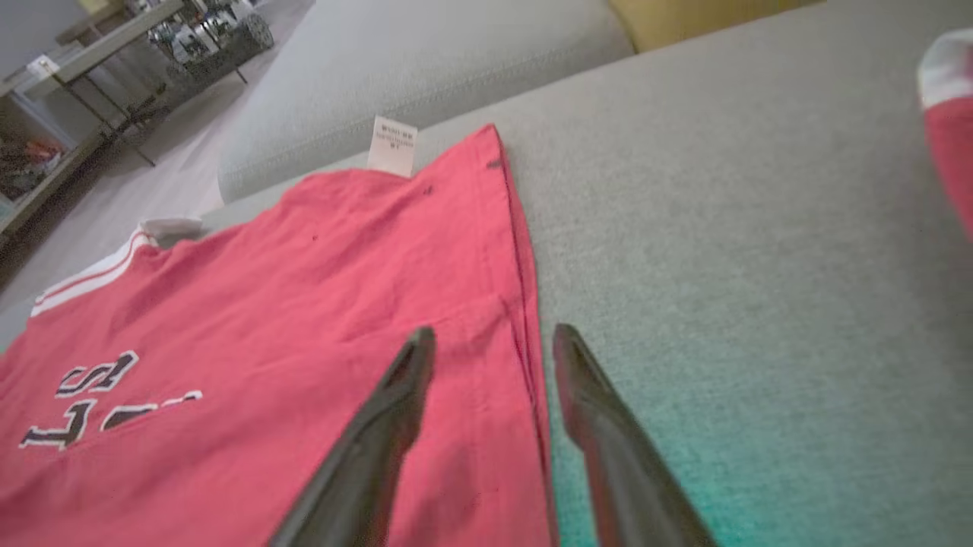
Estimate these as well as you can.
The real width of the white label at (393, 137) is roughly 2.6 centimeters.
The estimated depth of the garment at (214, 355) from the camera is 18.2 centimeters.
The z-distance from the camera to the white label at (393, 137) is 22.7 centimeters.
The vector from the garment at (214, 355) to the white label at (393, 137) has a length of 15.1 centimeters.
